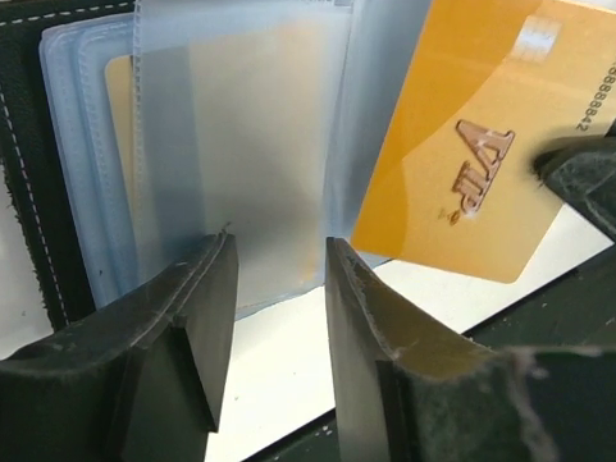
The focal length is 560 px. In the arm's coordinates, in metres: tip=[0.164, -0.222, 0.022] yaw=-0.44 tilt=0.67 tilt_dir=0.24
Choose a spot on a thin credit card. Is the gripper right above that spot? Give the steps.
Thin credit card: at (529, 62)
Where the gripper would land: (263, 232)
Gap right in the image ≈ 0.059 m
Gap up in the image ≈ 0.046 m
Image right, in the arm's axes = (cos(yaw), sin(yaw)) = (cos(-0.44), sin(-0.44)) = (0.905, -0.426)
Image up, in the arm's axes = (-sin(yaw), cos(yaw)) = (0.426, 0.905)
Move = gap right · image right + gap up · image up = 0.059 · (0.905, -0.426) + 0.046 · (0.426, 0.905) = (0.073, 0.016) m
New position = tip + move = (0.164, -0.222) + (0.073, 0.016) = (0.237, -0.206) m
Distance to move = √(0.073² + 0.016²) = 0.075 m
Lined up (within 0.02 m)? 0.075 ≥ 0.02, so no
